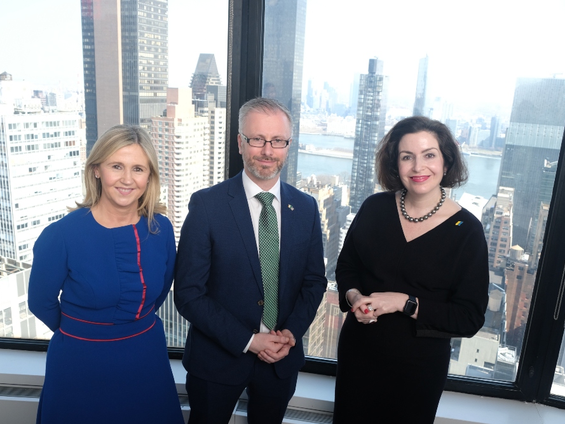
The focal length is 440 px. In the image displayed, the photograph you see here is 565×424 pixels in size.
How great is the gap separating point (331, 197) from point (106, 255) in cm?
128

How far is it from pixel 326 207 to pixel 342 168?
24 centimetres

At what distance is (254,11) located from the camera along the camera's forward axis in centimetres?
231

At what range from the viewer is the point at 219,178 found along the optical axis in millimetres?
2542

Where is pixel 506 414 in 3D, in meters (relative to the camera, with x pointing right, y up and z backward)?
(1.22, -1.10, -2.38)

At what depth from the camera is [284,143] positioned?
1.80m

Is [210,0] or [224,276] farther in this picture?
[210,0]

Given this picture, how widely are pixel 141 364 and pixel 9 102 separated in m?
1.70

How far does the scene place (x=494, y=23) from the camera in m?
2.16

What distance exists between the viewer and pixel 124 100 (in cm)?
245

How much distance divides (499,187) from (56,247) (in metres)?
2.11

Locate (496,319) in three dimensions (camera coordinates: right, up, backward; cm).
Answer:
(118, -60, -243)

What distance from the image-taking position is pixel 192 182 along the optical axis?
255 cm

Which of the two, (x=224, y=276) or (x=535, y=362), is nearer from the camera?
(x=224, y=276)

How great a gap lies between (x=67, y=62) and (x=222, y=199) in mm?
1348

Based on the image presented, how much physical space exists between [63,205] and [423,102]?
84.3 inches

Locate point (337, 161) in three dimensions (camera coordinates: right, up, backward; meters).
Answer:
(0.31, 0.28, -2.45)

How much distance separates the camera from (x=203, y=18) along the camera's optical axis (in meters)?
2.37

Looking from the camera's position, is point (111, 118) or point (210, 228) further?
point (111, 118)

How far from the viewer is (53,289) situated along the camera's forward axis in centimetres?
170

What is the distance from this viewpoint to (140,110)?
8.07ft
